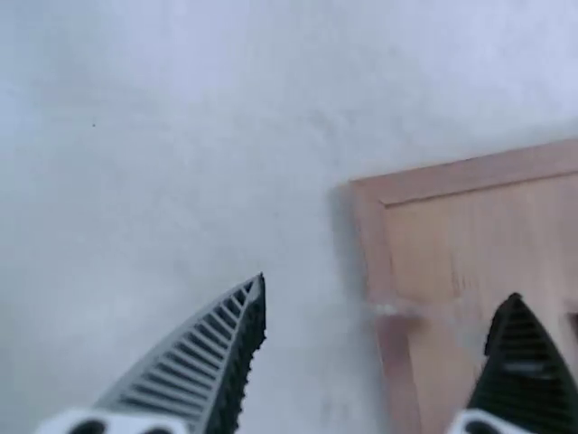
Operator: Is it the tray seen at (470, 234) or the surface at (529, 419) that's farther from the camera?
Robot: the tray seen at (470, 234)
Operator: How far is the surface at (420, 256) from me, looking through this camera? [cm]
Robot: 13.9 centimeters
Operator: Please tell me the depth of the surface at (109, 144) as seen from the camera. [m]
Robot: 0.141 meters
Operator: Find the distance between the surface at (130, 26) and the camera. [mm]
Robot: 138 millimeters
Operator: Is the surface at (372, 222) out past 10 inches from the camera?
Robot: no
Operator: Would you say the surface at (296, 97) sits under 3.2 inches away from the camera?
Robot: no
